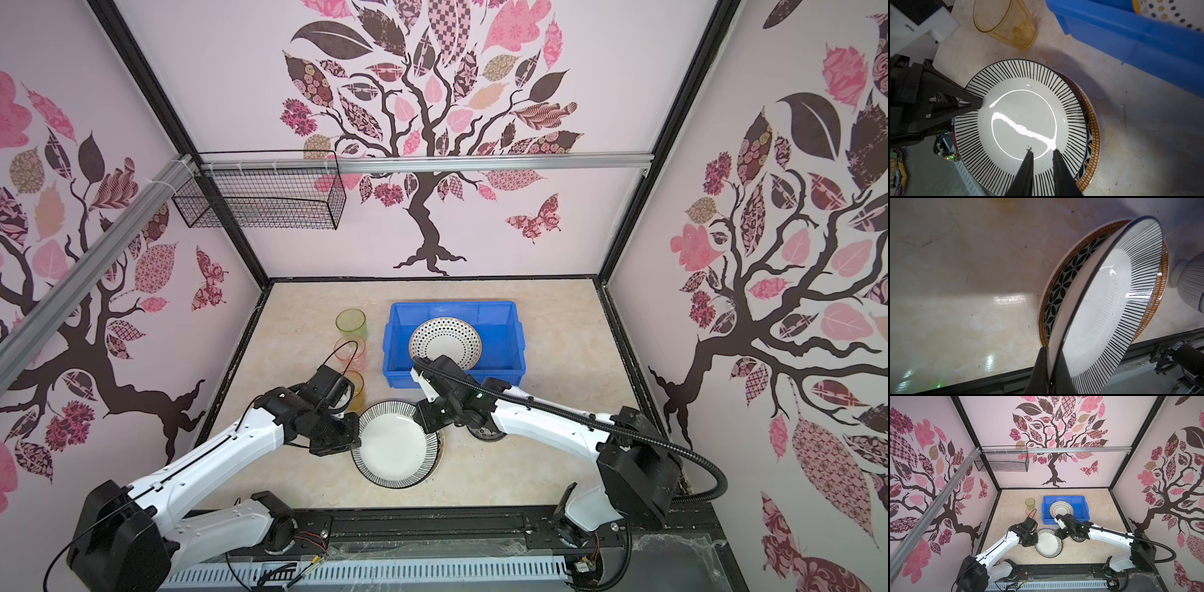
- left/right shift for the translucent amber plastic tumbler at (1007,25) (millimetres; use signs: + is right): -50
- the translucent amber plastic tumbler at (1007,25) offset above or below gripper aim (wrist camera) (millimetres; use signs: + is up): 98
